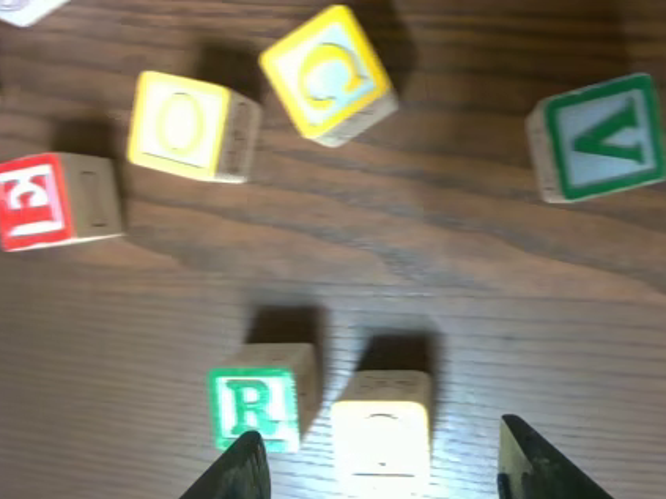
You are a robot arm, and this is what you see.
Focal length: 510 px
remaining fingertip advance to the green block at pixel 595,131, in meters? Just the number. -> 0.075
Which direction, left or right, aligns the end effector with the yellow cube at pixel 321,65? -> left
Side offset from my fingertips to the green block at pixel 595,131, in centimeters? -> 6.3 right
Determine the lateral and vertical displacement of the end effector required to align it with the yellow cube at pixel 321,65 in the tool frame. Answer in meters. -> 0.014 left; 0.067 up
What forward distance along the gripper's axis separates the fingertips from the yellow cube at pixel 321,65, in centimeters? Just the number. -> 9.2
